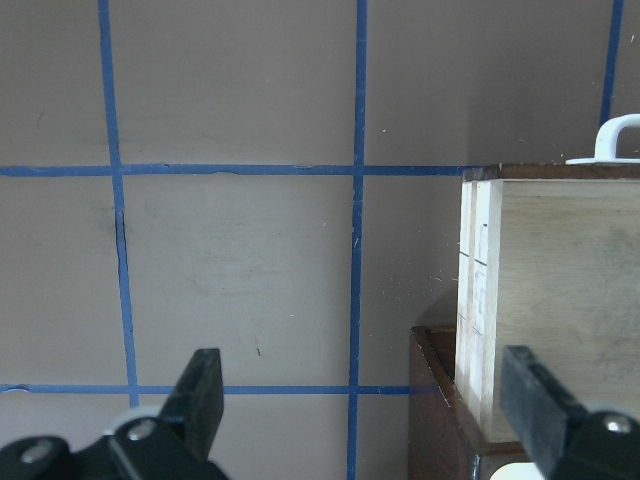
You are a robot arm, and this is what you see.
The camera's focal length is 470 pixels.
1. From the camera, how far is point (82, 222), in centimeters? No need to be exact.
It's roughly 47 cm from the lens.
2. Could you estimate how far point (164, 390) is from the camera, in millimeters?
The camera is 503 mm from point (164, 390).
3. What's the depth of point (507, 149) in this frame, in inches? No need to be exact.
Its depth is about 18 in.
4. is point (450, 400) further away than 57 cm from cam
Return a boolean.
false
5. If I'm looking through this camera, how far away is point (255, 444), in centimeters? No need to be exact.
Roughly 52 cm.
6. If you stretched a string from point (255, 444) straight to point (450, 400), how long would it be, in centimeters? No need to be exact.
26 cm
